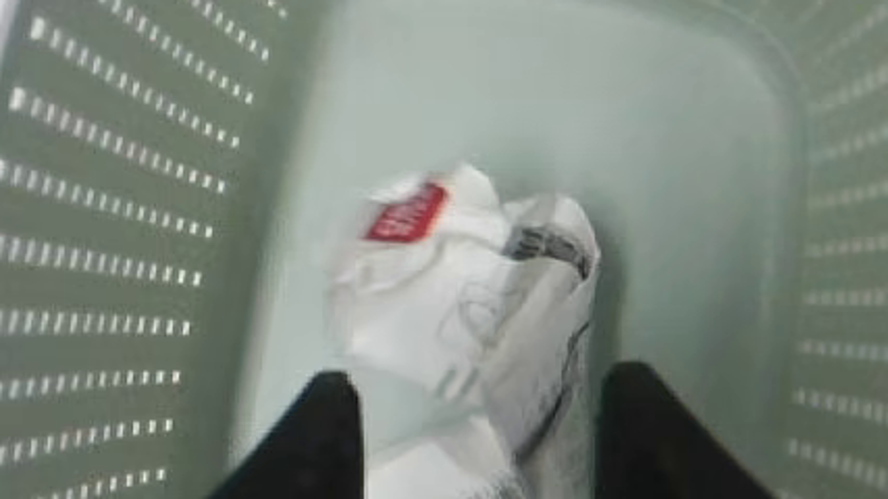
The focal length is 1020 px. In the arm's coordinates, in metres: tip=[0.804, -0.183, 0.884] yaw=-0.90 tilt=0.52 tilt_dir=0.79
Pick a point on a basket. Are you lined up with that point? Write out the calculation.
Basket: pixel (749, 11)
Where the gripper would land: (502, 400)
Gap right in the image ≈ 0.054 m
Gap up in the image ≈ 0.082 m
Image right, in the arm's axes = (cos(yaw), sin(yaw)) = (cos(-0.90), sin(-0.90)) = (0.622, -0.783)
Image up, in the arm's axes = (-sin(yaw), cos(yaw)) = (0.783, 0.622)
Move = gap right × image right + gap up × image up = 0.054 × (0.622, -0.783) + 0.082 × (0.783, 0.622) = (0.098, 0.009) m
New position = tip + move = (0.804, -0.183) + (0.098, 0.009) = (0.902, -0.174) m
Distance to move = √(0.098² + 0.009²) = 0.098 m
Lined up (within 0.02 m)? 0.098 ≥ 0.02, so no
